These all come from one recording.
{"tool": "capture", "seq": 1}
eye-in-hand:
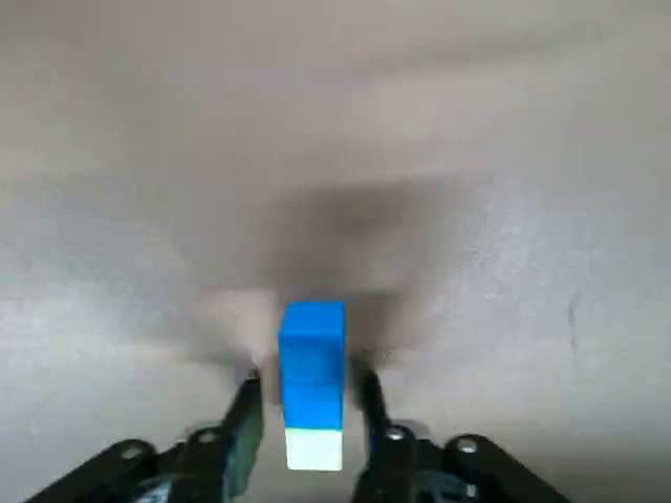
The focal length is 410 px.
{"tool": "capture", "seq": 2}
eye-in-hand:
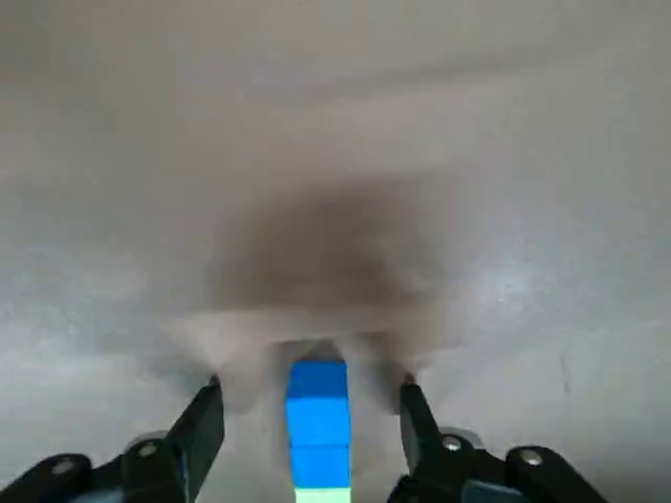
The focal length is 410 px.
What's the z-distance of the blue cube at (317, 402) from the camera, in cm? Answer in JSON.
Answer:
{"result_cm": 12.3}
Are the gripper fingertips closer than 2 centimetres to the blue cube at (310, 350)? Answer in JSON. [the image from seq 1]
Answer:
{"result": false}
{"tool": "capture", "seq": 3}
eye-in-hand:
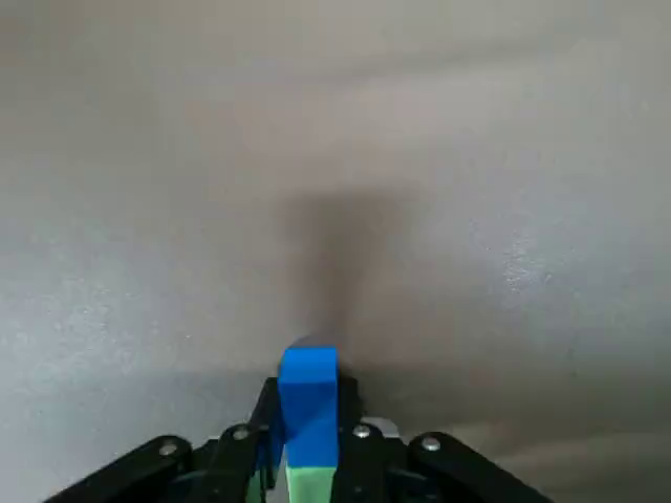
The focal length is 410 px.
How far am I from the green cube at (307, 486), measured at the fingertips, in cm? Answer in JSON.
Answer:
{"result_cm": 3.1}
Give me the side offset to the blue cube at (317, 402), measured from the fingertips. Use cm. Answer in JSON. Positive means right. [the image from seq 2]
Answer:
{"right_cm": 0.3}
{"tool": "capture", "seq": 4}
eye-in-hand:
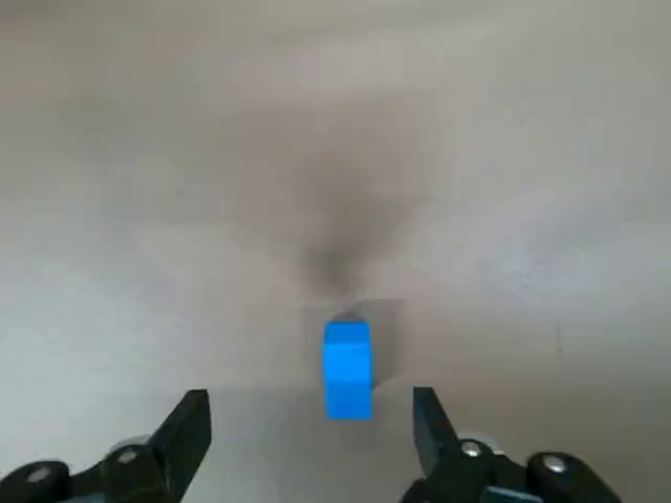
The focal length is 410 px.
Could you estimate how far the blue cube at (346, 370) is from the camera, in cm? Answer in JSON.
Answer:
{"result_cm": 16.4}
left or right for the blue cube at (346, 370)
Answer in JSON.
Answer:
{"result": "right"}
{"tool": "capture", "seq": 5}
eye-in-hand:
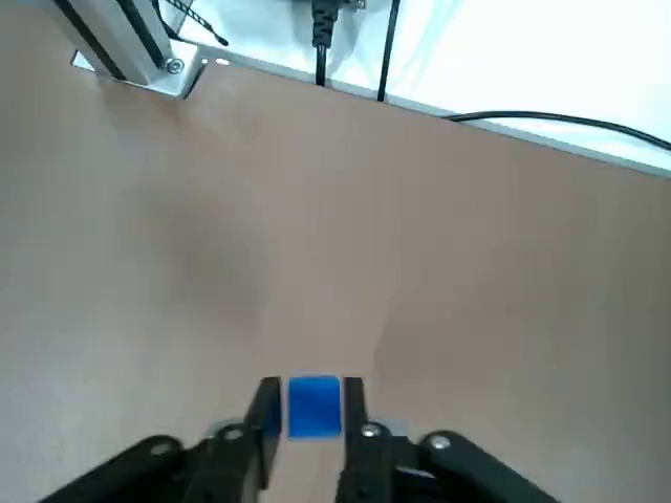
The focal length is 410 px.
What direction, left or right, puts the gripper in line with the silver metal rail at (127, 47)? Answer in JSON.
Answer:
{"result": "left"}
